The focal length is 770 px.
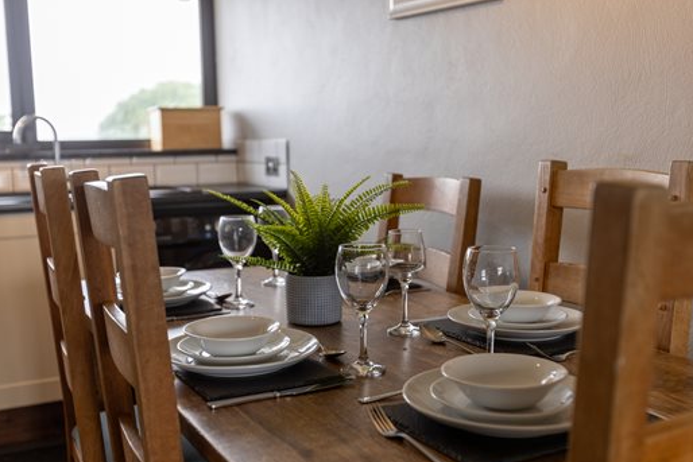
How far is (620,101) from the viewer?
172 cm

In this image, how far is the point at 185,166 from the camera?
3.64 metres

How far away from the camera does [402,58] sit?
96.0 inches

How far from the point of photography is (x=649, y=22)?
1.64 meters

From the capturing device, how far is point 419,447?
0.86m

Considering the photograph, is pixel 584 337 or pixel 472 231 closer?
pixel 584 337

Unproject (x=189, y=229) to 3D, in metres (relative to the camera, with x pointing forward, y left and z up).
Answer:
(2.94, 0.60, 0.01)

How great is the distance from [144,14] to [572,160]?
252 centimetres

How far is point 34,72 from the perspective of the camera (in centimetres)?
344

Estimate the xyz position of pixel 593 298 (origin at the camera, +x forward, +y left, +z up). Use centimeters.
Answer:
(50, -16, -4)

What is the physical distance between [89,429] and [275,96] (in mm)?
2074

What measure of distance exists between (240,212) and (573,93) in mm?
1530

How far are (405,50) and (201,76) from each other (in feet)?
5.58

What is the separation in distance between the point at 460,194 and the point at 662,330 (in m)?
0.69

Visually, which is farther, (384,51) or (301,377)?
(384,51)

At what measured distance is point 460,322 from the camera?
1.38 m

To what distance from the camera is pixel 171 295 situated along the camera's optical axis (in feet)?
5.34

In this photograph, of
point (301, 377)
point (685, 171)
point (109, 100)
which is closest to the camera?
point (301, 377)

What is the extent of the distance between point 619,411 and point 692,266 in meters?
0.11

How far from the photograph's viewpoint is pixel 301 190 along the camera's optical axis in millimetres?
1437

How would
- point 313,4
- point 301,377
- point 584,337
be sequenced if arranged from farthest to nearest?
point 313,4 > point 301,377 > point 584,337

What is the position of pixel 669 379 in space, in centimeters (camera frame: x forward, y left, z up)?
(110, -46, -21)

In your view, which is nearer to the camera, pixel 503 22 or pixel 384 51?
pixel 503 22
